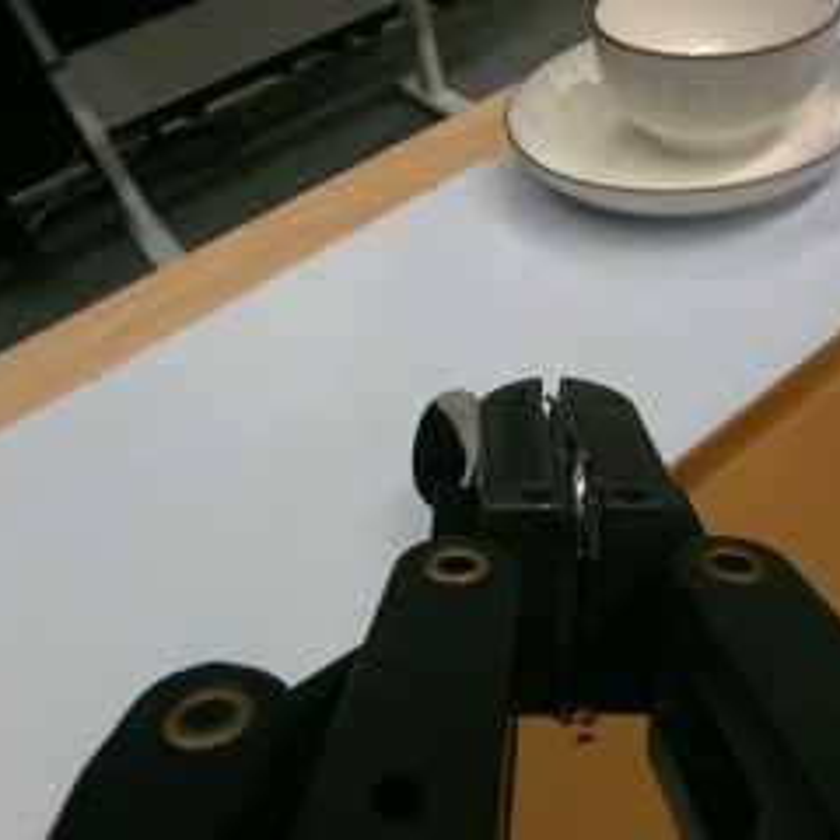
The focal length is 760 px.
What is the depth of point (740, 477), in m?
0.253
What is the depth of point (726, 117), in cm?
33.7
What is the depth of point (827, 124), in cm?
36.2
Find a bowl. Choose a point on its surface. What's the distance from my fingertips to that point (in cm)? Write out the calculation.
Where the fingertips would meet: pixel (548, 464), depth ≈ 11.2 cm
Bowl: pixel (708, 61), depth ≈ 31.2 cm
Ahead = object depth − fingertip depth = 31.2 − 11.2 = 20.0 cm
Right of the fingertips ≈ 8.6 cm
Down from the fingertips ≈ -15.5 cm
Straight-line distance = √(ahead² + right² + down²) = √(20.0² + 8.6² + (-15.5)²) = 26.7 cm
